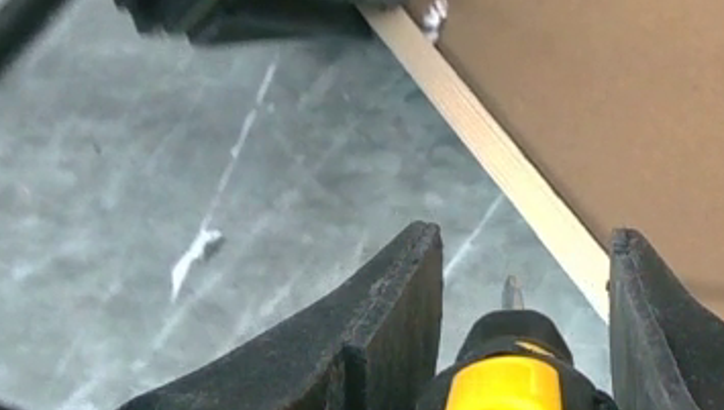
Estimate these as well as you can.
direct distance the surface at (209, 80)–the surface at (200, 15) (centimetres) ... 9.6
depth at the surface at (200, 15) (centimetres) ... 33.8
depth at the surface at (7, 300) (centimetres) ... 44.0
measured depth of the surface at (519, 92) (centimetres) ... 34.7
